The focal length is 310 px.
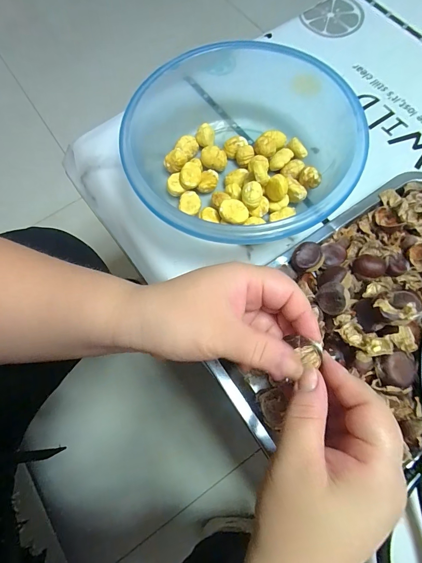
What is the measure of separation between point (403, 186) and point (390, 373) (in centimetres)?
19.4

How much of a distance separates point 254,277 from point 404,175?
0.235m

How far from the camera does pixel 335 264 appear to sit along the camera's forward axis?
0.295 meters

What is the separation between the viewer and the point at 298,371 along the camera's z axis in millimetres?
187

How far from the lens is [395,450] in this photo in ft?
0.532

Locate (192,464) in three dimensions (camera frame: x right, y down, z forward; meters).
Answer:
(-0.040, 0.399, 0.673)

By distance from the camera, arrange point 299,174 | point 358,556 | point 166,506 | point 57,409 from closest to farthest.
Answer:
point 358,556 < point 299,174 < point 166,506 < point 57,409

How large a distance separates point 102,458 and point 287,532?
25.54 inches

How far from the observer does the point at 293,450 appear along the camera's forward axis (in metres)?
0.171

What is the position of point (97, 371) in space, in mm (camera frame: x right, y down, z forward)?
(-268, 213, 730)

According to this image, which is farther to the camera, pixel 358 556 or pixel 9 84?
pixel 9 84

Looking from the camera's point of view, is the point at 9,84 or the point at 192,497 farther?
the point at 9,84

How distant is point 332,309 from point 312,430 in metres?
0.127

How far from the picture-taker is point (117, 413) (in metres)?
0.713

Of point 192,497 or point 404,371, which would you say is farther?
point 192,497

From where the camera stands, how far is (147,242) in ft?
1.127

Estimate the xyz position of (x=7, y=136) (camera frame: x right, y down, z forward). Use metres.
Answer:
(-0.726, -0.517, 1.103)

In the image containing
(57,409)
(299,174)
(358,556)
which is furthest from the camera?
(57,409)

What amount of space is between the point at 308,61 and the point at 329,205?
0.555ft

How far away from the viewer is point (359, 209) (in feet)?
1.033

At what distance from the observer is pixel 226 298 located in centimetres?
19.9

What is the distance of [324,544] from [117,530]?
0.655 m

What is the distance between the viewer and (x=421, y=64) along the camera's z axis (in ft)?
1.284
